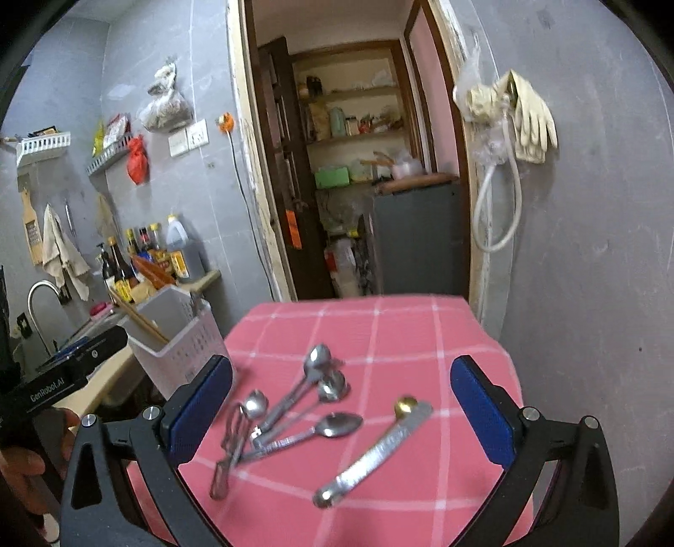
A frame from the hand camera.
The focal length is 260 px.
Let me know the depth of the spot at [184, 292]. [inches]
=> About 12.8 in from the camera.
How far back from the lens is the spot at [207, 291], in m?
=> 0.939 m.
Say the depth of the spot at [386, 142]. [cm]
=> The depth is 183.5 cm.
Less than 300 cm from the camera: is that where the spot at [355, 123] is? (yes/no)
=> yes
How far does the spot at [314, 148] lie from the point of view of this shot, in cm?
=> 188.0 cm from the camera.
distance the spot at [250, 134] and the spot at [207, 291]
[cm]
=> 61.1 cm or so.
